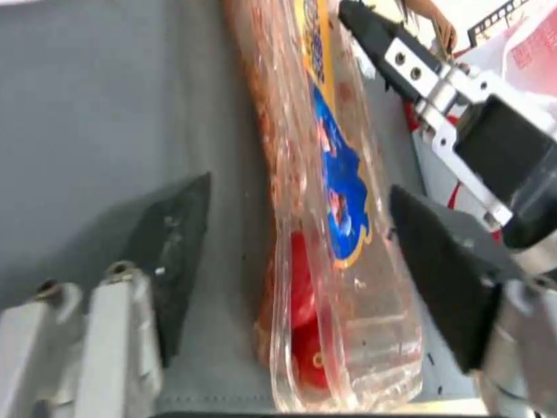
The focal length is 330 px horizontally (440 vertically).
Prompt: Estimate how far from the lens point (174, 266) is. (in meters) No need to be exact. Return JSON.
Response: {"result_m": 0.09}

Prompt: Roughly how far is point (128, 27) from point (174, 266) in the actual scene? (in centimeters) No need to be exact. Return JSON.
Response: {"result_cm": 8}

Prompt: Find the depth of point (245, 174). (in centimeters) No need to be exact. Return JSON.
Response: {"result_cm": 15}

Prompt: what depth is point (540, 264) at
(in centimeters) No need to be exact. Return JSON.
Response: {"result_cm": 16}

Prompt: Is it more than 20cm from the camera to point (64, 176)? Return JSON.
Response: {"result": false}

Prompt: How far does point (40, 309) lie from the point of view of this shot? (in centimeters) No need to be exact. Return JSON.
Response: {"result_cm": 7}

